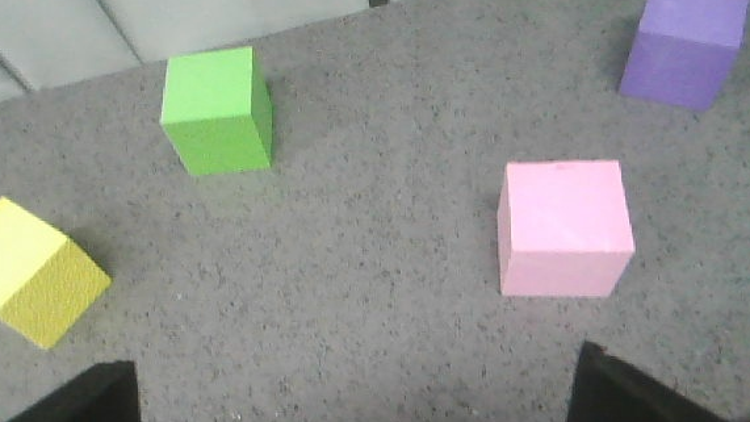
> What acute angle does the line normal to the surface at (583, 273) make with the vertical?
Approx. 89°
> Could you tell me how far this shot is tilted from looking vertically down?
Approx. 33°
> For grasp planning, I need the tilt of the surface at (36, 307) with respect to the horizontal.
Approx. 88°
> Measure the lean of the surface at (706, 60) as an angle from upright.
Approx. 1°
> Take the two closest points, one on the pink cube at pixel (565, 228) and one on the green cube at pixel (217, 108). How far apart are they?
Approx. 16.4 cm
